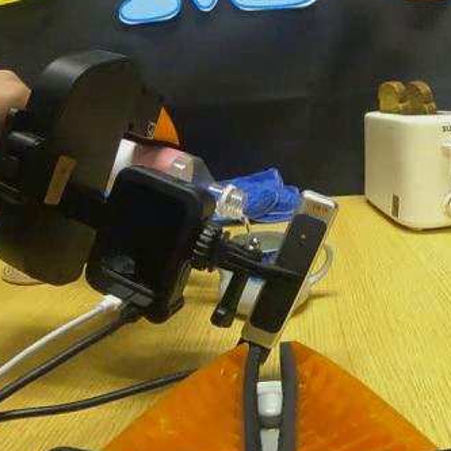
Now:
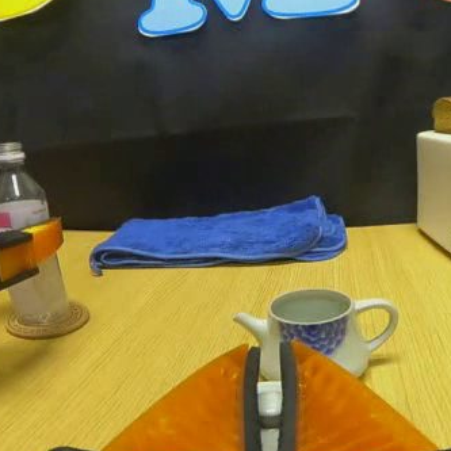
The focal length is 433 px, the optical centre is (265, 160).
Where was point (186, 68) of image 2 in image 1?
[160, 52]
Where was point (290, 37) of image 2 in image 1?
[254, 26]
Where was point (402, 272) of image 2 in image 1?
[345, 232]
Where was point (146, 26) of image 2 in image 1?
[126, 14]
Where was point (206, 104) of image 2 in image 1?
[177, 85]
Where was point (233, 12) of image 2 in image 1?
[204, 4]
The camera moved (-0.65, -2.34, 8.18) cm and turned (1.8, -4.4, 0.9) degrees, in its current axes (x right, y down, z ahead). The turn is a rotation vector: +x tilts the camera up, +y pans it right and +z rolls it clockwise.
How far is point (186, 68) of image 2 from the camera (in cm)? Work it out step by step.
Same point in image 1: (160, 52)
Lens distortion: too large to triangulate
Depth ≈ 66.1 cm
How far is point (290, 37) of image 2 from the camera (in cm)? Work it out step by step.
Same point in image 1: (254, 26)
Lens distortion: too large to triangulate
Depth ≈ 64.2 cm
